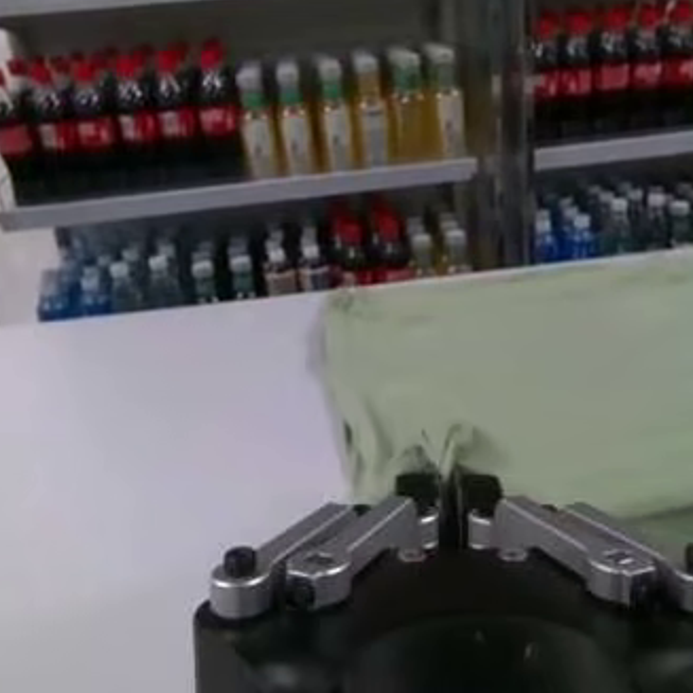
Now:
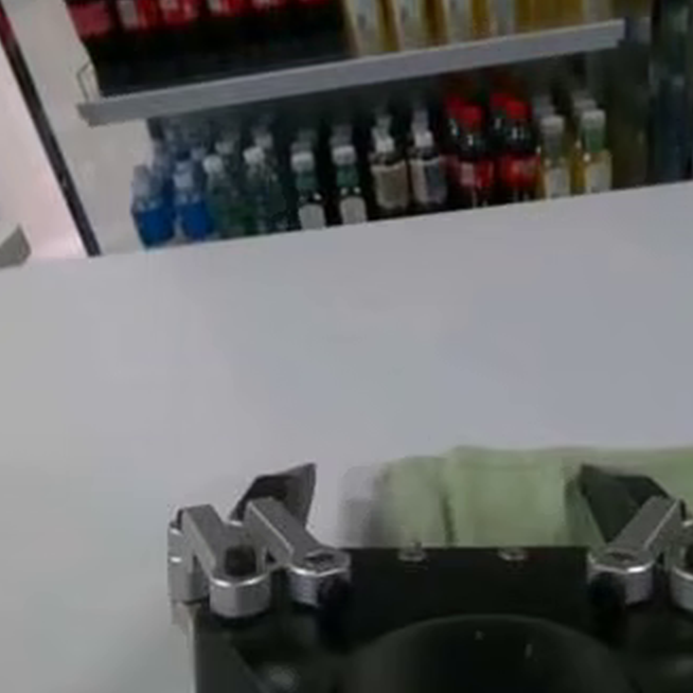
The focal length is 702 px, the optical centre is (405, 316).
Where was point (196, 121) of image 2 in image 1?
[102, 231]
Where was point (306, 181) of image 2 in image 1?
[205, 285]
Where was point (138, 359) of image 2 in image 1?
[76, 382]
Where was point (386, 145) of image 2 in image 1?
[278, 255]
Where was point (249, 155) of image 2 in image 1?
[153, 262]
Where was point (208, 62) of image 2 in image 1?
[119, 180]
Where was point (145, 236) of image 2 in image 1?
hidden
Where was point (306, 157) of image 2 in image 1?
[205, 265]
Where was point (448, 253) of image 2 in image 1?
[304, 315]
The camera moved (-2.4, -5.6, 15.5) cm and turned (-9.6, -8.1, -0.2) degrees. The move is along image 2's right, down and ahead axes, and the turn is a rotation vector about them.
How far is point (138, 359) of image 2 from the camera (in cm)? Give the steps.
Same point in image 1: (76, 382)
Lens distortion: small
Corrected for the turn = (76, 382) rotated by (9.6, 8.1, 0.2) degrees = (191, 263)
Disparity in y = 263 - 359 = -96 px
Pixels from centre = 263 - 316 = -53 px
Depth = (focal length * move down - pixels from centre * move ahead) / disparity = (702 * (-5.6) - (-53) * 15.5) / (-96) = (-3931.2 - (-821.5)) / (-96) = -3109.7 / (-96) = 32.4 cm
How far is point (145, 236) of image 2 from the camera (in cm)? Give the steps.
Same point in image 1: hidden, so can't triangulate
Depth: about 128.0 cm
